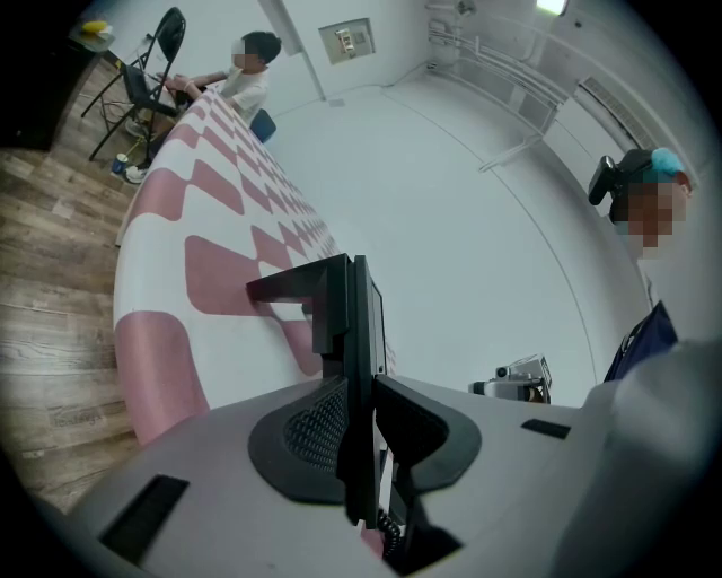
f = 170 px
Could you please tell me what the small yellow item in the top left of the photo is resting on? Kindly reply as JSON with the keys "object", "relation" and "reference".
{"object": "small yellow item", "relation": "on", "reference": "black surface"}

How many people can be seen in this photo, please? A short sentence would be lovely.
There are two people in the photo.

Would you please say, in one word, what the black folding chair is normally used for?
Sitting

Please report the distance between the lens and the thin black handset near column 358, row 339. Roughly is fine.
The depth at the thin black handset near column 358, row 339 is 10 centimeters.

